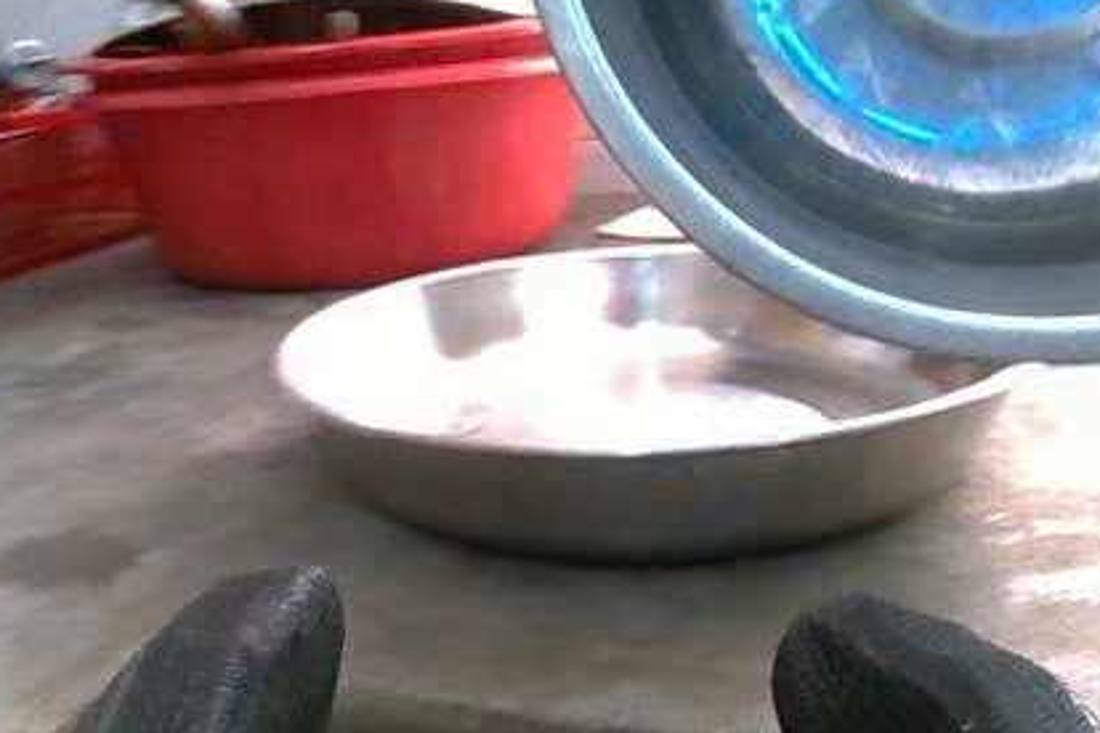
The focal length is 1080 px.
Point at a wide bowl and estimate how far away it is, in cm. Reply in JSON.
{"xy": [615, 405], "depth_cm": 30.3}
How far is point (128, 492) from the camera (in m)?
0.282
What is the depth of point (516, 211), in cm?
50.8
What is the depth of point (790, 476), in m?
0.207
